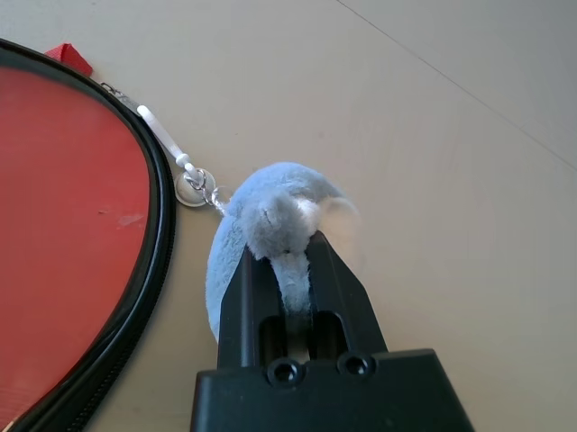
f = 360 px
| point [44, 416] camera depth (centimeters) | 14 |
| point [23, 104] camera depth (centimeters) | 19 |
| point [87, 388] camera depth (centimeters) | 15 |
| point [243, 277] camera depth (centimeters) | 10 |
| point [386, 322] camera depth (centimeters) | 21 |
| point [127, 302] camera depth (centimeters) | 16 |
